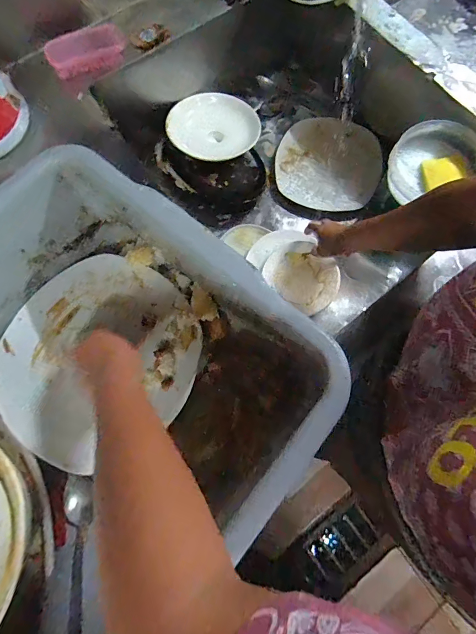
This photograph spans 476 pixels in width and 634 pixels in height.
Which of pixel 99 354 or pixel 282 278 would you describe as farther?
pixel 282 278

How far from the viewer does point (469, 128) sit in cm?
55.1

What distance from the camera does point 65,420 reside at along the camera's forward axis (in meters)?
0.492

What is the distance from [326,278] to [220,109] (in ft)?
1.458

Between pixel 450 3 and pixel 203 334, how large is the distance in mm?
1235

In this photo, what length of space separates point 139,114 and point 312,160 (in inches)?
16.25

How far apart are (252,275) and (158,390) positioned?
0.217 metres

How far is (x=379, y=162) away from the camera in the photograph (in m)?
0.787

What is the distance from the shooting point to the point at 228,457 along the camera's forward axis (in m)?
0.434

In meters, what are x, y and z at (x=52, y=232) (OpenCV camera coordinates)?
(-0.231, -0.113, 0.474)

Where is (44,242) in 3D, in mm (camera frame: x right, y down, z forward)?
(-241, -100, 478)

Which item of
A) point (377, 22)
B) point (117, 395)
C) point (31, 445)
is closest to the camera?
point (117, 395)

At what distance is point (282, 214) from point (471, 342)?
63.3cm

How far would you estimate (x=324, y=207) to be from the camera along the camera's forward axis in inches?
31.37

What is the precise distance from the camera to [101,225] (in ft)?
1.700

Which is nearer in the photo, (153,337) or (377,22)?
(153,337)

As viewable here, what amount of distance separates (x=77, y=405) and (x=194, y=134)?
56.3 cm

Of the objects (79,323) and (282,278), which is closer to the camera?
(79,323)

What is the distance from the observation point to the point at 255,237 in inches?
31.64

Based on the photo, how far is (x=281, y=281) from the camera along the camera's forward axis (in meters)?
0.736

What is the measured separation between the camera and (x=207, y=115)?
29.54 inches

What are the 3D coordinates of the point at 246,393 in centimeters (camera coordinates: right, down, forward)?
(1.4, 8.7, 46.6)

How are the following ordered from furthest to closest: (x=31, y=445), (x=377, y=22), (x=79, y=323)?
(x=377, y=22) → (x=79, y=323) → (x=31, y=445)
